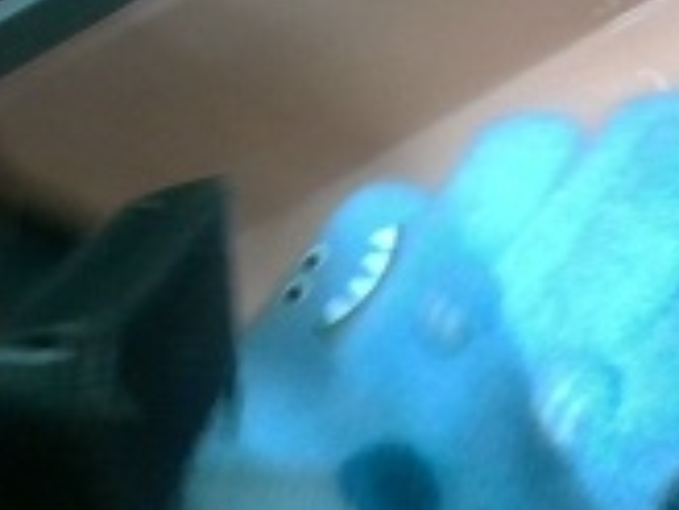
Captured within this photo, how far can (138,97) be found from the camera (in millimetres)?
204

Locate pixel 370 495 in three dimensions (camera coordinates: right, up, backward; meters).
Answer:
(0.005, -0.033, -0.125)

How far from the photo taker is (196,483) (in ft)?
0.442

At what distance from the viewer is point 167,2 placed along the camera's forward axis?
0.623ft

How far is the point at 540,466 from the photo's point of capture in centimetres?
11.8

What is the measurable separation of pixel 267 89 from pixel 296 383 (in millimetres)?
92

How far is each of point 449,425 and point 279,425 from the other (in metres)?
0.027

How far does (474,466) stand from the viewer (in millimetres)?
122

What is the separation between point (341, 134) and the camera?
23.1cm

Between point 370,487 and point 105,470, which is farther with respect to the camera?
point 370,487

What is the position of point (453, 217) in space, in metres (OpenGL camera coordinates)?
(0.019, 0.006, -0.147)

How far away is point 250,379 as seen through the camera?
5.77 inches

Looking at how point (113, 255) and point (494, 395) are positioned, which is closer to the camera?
point (113, 255)

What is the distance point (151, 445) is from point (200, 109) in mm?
147

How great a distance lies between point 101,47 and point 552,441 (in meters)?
0.127

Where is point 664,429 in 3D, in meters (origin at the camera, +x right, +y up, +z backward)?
(0.042, -0.022, -0.112)

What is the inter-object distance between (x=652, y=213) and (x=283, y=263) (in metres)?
0.126

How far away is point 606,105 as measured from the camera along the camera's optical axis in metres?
0.222

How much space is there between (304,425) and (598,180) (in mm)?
57

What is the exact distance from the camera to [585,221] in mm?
131
